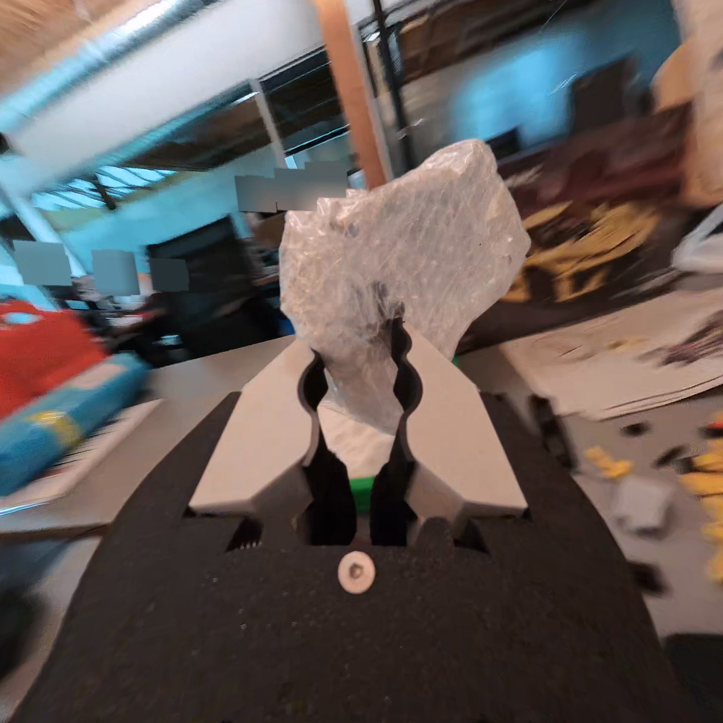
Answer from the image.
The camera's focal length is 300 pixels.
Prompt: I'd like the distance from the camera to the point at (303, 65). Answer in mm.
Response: 3109

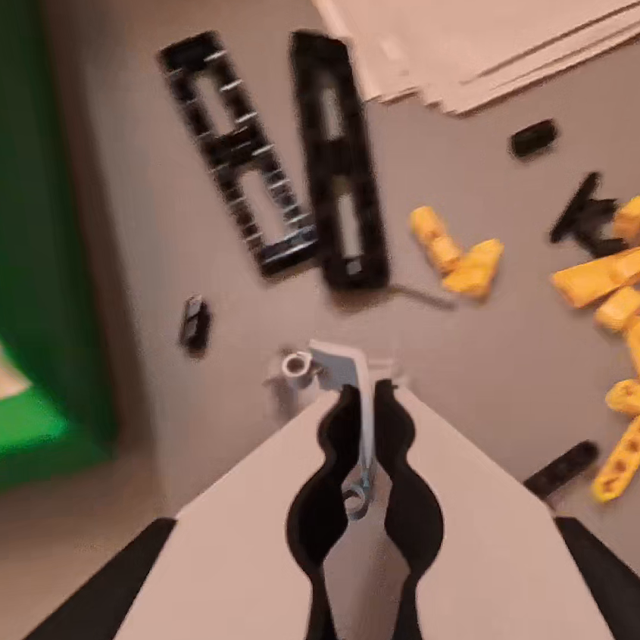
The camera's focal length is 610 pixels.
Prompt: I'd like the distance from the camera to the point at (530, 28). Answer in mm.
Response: 262

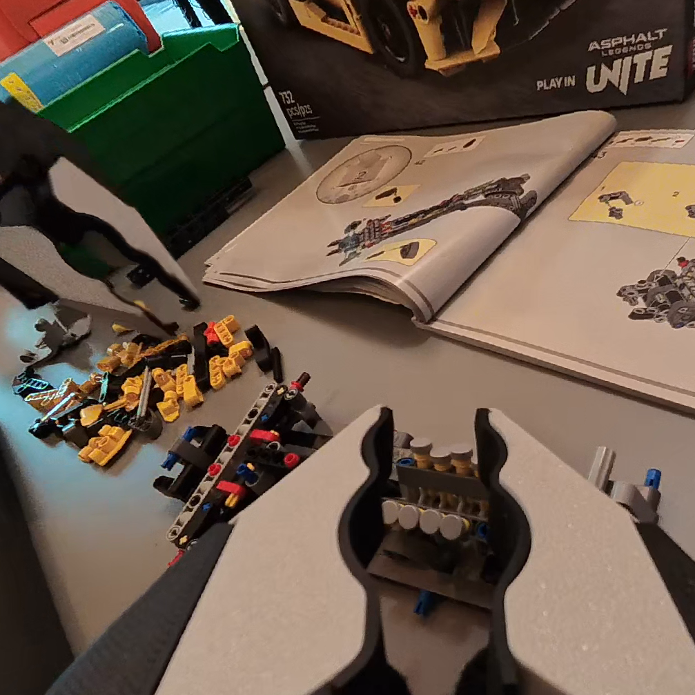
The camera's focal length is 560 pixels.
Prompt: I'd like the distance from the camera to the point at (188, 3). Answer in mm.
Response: 2086

